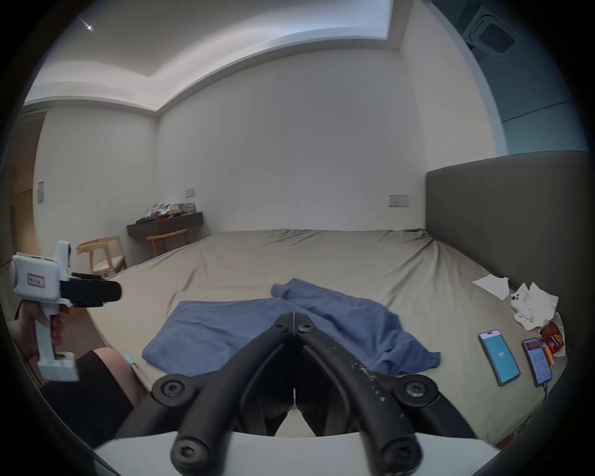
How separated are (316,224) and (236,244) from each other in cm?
69.9

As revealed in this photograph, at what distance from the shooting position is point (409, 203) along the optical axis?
4.179 feet

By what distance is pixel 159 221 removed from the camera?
131.8cm

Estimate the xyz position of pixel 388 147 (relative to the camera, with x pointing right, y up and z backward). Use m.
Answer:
(0.751, 0.752, -1.213)

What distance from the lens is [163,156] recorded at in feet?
5.968

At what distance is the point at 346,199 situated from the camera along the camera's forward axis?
1414mm

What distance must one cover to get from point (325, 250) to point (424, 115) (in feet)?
4.661

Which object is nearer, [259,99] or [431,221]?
[431,221]

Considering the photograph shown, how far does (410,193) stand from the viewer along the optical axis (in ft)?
4.112

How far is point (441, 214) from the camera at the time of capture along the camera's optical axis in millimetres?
947

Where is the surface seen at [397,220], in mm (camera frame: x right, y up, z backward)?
(846, 151, -1337)

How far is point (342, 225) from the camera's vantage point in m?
1.471

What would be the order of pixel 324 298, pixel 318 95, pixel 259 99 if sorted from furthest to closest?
1. pixel 259 99
2. pixel 318 95
3. pixel 324 298

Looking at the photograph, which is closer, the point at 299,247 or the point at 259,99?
the point at 299,247

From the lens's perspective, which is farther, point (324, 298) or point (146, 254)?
point (146, 254)

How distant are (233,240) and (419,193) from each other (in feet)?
5.293

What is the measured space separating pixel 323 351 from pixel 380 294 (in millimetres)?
528

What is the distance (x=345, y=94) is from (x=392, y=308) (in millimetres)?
1656

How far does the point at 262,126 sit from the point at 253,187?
0.605 meters

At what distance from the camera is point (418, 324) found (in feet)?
1.138

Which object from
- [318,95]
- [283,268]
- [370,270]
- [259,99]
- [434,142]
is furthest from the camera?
[259,99]

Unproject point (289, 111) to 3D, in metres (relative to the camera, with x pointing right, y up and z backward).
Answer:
(-0.071, 1.157, -1.332)

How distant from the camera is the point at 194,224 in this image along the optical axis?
1.729m
